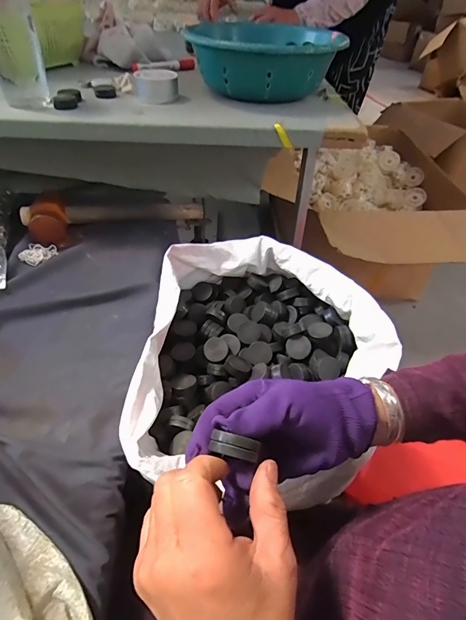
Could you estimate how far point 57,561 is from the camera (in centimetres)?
28.9

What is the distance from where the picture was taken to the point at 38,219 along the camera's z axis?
0.567 meters

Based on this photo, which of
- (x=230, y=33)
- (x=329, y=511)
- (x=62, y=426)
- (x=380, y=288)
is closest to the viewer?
(x=62, y=426)

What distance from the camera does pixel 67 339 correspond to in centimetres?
46.1

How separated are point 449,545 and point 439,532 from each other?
10mm

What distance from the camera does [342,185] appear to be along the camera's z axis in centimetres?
123.2

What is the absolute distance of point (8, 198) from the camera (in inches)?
25.66

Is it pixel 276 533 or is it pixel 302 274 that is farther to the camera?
pixel 302 274

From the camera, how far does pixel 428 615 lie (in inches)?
6.85

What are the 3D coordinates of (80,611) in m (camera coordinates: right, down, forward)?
(-0.112, 0.223, 0.268)

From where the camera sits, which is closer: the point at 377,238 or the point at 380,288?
the point at 377,238

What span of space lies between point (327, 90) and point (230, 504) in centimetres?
67.7

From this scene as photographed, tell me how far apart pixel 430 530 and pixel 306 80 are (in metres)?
0.594

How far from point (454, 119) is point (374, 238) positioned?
1.022 m

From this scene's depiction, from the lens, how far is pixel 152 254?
58.3cm

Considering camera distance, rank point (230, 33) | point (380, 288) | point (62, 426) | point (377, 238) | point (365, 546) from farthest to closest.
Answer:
point (380, 288) → point (377, 238) → point (230, 33) → point (62, 426) → point (365, 546)

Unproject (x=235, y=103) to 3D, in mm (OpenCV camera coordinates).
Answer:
(3, -330, 579)

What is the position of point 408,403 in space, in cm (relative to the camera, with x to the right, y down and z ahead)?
(14.8, 7.8, 30.6)

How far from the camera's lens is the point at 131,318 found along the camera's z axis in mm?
488

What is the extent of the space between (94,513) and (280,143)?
50.3cm

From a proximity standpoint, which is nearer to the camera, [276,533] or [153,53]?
[276,533]

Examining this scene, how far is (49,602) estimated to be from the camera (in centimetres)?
27.4

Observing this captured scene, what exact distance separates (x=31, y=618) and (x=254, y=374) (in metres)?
0.306
